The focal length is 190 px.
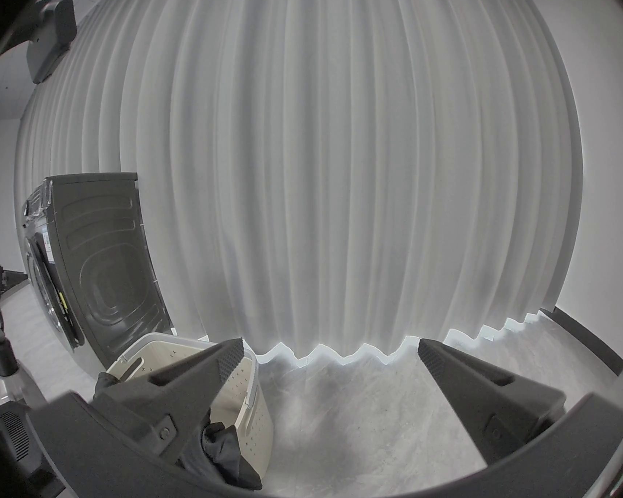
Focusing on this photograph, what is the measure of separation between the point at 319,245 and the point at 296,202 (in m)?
0.171

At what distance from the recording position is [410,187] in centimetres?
53.6

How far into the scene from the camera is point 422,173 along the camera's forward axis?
1.685 feet

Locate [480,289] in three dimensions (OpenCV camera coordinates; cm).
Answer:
(74.7, 18.7, 65.0)

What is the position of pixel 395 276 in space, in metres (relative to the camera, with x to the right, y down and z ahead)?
(0.302, 0.101, 0.645)

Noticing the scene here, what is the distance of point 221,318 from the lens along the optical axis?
2.608ft

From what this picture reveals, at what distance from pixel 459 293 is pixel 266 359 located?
2.895ft

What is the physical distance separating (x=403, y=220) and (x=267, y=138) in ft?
1.721

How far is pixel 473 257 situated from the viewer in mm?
593

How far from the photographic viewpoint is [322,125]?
544 mm

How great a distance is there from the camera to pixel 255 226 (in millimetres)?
640

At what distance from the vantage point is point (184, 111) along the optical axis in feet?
1.669

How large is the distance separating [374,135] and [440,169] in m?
0.269

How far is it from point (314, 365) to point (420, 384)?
44.7 centimetres

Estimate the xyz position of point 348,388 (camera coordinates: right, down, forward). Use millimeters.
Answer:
(134, 537, 620)

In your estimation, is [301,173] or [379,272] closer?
[301,173]

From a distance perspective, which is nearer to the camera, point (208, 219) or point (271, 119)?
point (271, 119)

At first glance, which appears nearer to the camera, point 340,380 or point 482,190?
point 482,190

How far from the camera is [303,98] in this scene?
0.484 meters

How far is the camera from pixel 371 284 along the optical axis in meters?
0.669

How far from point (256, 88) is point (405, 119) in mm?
494
